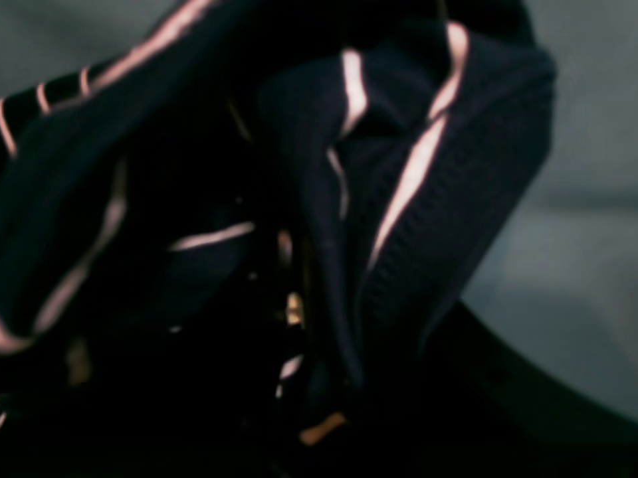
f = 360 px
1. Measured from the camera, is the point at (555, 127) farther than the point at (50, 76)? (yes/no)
No
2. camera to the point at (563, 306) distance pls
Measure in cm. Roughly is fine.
12
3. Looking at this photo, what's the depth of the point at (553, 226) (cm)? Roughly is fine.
12
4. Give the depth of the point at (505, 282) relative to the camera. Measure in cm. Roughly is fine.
12
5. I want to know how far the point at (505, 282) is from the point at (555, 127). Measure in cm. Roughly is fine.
5
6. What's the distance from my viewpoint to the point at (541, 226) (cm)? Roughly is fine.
12
